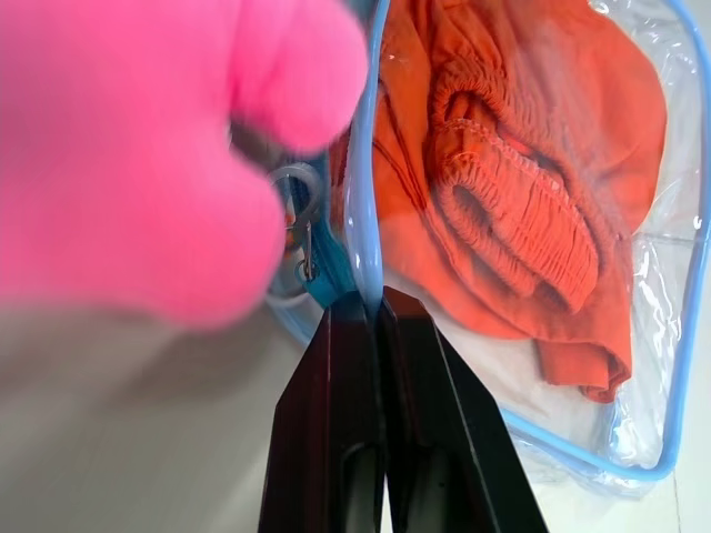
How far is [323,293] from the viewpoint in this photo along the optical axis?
3.92 inches

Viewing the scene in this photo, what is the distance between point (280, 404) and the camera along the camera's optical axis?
0.211 ft

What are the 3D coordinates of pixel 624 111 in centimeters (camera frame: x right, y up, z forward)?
(9.9, 5.5, 15.5)

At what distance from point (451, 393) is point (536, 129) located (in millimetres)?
105

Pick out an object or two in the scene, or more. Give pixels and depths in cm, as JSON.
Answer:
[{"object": "blue edging", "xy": [367, 222], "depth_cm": 8.9}]

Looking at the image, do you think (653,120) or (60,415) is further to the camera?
(653,120)

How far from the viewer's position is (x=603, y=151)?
158 mm

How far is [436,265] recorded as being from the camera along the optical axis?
0.128 m

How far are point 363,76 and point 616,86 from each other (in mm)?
136

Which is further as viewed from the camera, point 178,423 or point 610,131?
point 610,131

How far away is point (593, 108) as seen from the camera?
0.155 m

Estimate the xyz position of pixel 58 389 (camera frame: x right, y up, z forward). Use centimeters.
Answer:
(-6.2, -2.6, 9.3)

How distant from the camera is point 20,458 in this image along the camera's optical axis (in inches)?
3.44

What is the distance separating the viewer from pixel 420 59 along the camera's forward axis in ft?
0.405

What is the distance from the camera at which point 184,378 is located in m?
0.103

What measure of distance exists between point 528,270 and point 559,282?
0.014 meters

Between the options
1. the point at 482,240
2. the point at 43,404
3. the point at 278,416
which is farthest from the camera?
the point at 482,240
